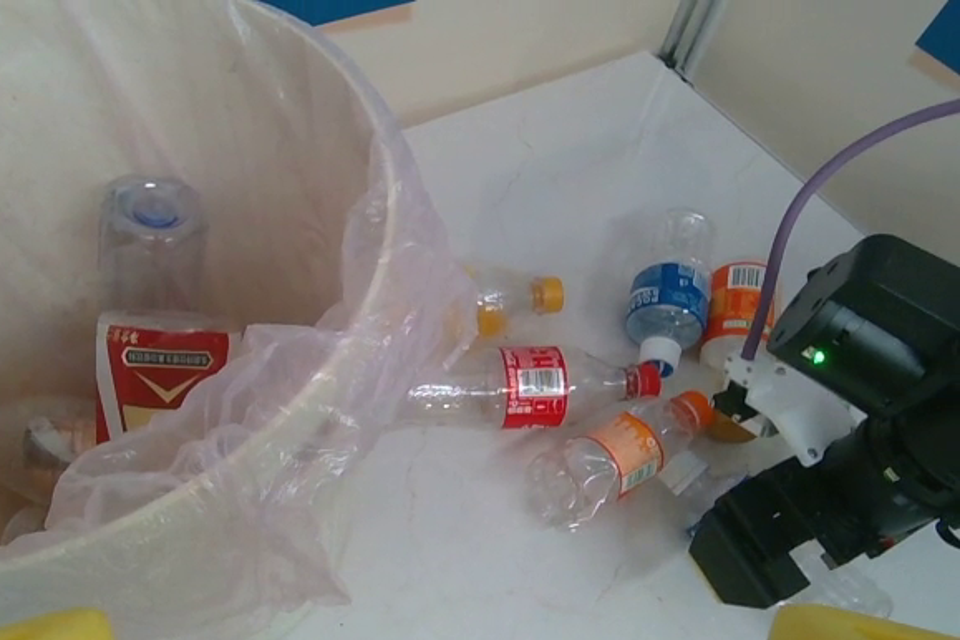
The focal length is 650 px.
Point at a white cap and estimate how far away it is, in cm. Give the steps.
Location: (655, 349)
Edge pixels: (642, 342), (677, 364)
Apparent size = √((677 - 642)² + (364 - 342)²) = 41 px
Physical size ≈ 3.2 cm
Distance = focal length · physical size / apparent size = 650 · 3.2 / 41 = 50.7 cm
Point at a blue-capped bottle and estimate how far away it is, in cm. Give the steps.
Location: (667, 315)
Edge pixels: (632, 286), (709, 296)
Apparent size = √((709 - 632)² + (296 - 286)²) = 78 px
Physical size ≈ 6.1 cm
Distance = focal length · physical size / apparent size = 650 · 6.1 / 78 = 50.8 cm
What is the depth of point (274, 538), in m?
0.171
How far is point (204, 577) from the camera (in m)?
0.168
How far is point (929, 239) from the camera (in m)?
0.680
